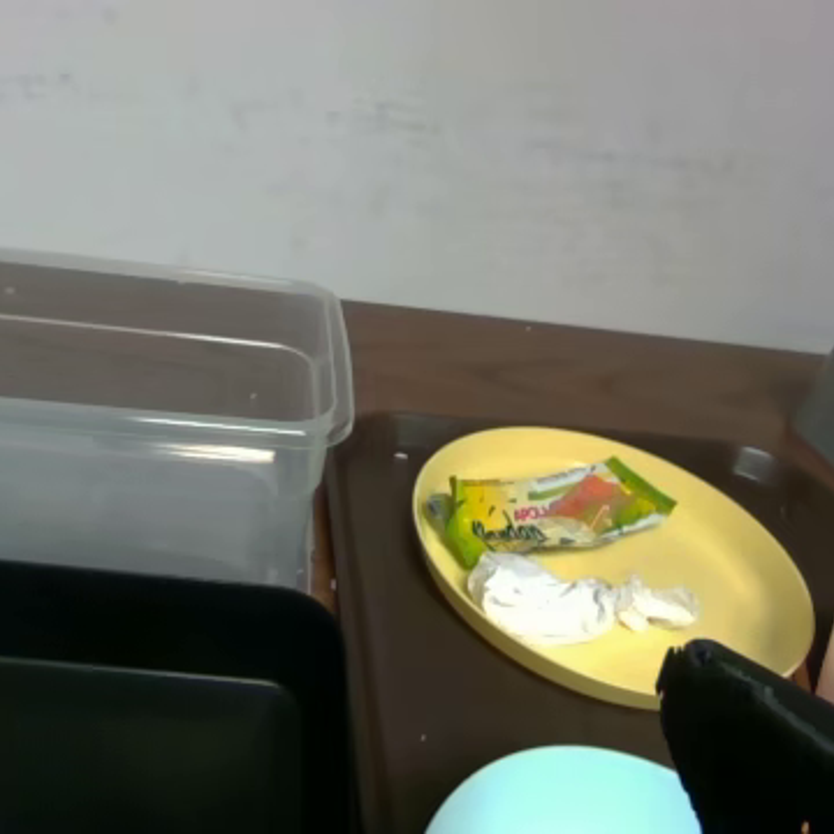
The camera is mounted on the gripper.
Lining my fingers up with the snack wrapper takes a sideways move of 0.13 meters right.
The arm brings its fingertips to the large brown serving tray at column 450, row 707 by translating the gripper 0.05 meters right, 0.15 meters down and 0.14 meters forward.
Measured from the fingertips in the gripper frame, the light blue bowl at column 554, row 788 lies 0.07 meters right, 0.13 meters down and 0.08 meters forward.
